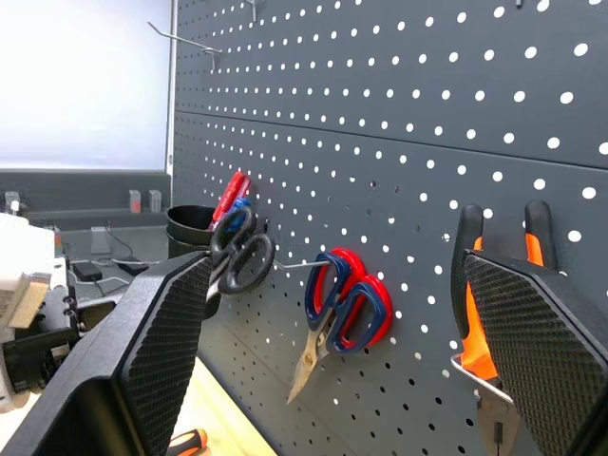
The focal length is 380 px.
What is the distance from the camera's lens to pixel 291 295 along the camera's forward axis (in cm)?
40.6

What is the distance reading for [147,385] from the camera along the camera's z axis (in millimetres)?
65

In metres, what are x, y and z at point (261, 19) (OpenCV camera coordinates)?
(-0.042, -0.222, 0.394)

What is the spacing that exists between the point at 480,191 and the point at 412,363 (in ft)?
0.471

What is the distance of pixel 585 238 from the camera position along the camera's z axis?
7.82 inches

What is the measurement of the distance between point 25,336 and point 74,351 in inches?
7.75

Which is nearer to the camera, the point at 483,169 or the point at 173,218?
the point at 483,169

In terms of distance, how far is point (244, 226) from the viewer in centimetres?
40.1

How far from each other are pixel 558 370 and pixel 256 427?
506 mm

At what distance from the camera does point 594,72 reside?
18.8 centimetres

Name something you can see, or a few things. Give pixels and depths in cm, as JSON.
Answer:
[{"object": "screwdriver", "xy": [187, 442], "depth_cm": 43.5}]

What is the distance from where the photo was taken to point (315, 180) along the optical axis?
353 millimetres

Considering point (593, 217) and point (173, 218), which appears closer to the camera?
point (593, 217)

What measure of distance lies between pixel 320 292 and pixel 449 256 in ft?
0.406

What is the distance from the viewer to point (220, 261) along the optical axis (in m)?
0.370

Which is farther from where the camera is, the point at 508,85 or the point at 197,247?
the point at 197,247

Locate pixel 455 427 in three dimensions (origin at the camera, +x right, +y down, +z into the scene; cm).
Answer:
(11.1, 14.4, 26.7)

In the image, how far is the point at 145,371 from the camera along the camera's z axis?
0.211ft
